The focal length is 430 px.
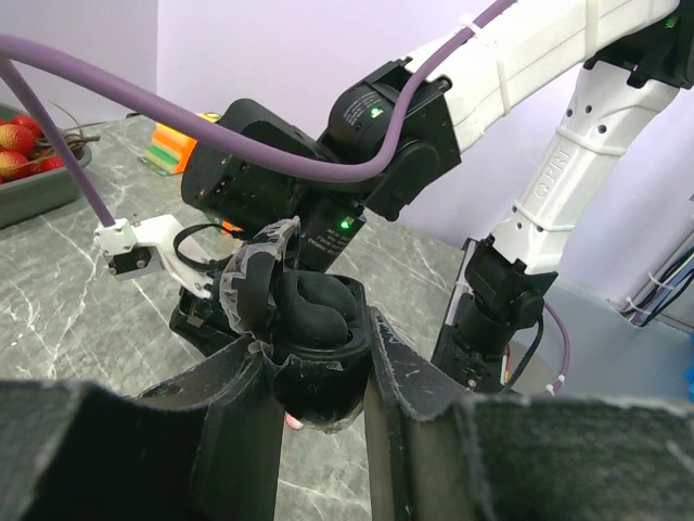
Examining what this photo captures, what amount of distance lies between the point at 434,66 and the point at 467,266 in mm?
274

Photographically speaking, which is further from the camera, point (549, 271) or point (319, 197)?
point (549, 271)

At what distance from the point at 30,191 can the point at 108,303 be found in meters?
0.18

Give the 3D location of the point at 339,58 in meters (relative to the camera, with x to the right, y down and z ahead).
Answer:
(-0.010, -0.351, 0.724)

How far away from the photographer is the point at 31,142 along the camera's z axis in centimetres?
54.3

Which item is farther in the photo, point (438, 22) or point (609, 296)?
point (609, 296)

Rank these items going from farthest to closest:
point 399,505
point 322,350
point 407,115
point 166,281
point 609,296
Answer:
point 609,296 > point 166,281 > point 407,115 > point 322,350 > point 399,505

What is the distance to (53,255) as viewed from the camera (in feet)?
1.60

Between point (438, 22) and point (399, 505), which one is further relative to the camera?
point (438, 22)

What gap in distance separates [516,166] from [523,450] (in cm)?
74.2

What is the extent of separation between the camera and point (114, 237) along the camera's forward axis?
10.90 inches

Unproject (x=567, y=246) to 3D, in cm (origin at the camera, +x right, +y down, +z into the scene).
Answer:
(38.4, -2.8, 73.0)

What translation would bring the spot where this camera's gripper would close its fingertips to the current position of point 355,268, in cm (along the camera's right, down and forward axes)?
(2.0, -1.0, 47.3)

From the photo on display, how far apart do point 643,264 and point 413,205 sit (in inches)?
15.62

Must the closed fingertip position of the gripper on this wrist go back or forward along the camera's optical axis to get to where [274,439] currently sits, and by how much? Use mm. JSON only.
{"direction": "back", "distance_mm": 46}

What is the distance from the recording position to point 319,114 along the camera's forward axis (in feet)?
2.57

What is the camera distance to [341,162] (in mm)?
283

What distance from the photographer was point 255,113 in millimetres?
230

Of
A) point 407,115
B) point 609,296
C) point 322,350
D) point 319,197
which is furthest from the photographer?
point 609,296

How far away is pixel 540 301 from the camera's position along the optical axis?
0.45 m

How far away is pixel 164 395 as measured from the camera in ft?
0.24

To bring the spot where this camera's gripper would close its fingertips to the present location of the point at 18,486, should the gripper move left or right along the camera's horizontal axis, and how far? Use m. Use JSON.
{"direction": "left", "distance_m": 0.017}

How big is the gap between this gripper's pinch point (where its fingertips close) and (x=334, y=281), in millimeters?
37

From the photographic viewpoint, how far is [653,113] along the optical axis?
1.128 ft

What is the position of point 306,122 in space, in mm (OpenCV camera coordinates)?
(-74, -266, 800)

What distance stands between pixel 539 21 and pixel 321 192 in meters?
0.17

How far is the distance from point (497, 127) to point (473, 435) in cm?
72.8
